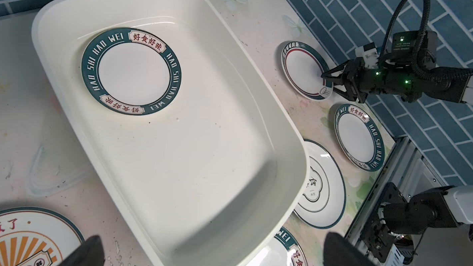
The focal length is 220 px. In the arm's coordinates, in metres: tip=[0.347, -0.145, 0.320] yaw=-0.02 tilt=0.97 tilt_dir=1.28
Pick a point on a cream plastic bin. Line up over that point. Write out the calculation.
Cream plastic bin: pixel (195, 172)
Spot straight below the gripper: (145, 237)
Error right in the picture ≈ 0.087 m
Error up in the picture ≈ 0.096 m
Picture right, in the arm's axes = (cos(yaw), sin(yaw)) = (cos(-0.02), sin(-0.02)) = (1.000, -0.020)
Picture up, in the arm's axes = (-sin(yaw), cos(yaw)) = (0.020, 1.000)
Move = error right × picture right + error up × picture up = 0.087 × (1.000, -0.020) + 0.096 × (0.020, 1.000) = (0.089, 0.094) m
Target = tip + move = (0.347, -0.145) + (0.089, 0.094) = (0.436, -0.051) m
Length of the move = √(0.089² + 0.094²) = 0.129 m
Lined up before moving (within 0.02 m)? 0.129 ≥ 0.02, so no
